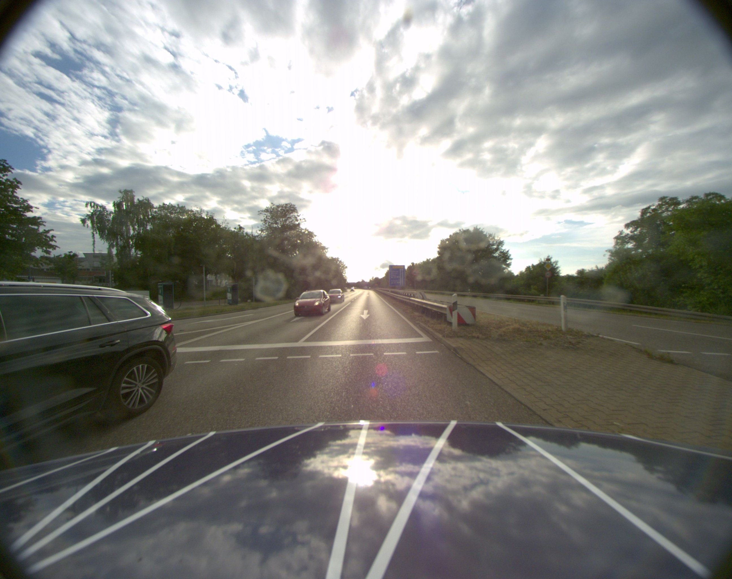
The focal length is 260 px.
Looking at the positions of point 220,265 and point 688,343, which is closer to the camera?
point 688,343

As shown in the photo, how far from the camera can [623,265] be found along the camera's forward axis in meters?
18.7

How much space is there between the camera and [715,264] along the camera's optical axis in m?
12.8

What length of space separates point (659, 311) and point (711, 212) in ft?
17.2

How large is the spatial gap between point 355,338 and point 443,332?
277 cm

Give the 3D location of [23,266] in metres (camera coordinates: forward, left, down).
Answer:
(16.64, 22.27, -1.67)

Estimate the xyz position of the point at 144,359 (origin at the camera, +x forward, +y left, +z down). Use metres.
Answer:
(3.28, 2.84, 0.85)

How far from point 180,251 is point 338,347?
41.3m

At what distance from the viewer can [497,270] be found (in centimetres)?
4957

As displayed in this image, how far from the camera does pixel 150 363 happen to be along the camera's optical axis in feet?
11.4

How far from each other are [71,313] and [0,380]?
2.98ft

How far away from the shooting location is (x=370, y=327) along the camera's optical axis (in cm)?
1030

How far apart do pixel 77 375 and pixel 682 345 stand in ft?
41.6

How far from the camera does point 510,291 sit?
50.5m

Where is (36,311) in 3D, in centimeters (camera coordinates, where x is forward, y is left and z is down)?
(243, 312, 18)

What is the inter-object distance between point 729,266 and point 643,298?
4611mm

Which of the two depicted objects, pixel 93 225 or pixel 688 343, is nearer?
pixel 688 343

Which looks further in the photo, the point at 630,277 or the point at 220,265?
the point at 220,265

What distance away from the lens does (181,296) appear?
1486 inches

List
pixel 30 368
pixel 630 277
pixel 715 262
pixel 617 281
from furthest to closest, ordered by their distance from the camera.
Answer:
pixel 617 281 > pixel 630 277 > pixel 715 262 > pixel 30 368

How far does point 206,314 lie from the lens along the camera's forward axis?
679 inches

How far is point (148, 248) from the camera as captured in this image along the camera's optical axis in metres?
31.6

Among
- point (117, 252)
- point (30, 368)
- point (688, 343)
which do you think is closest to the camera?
point (30, 368)
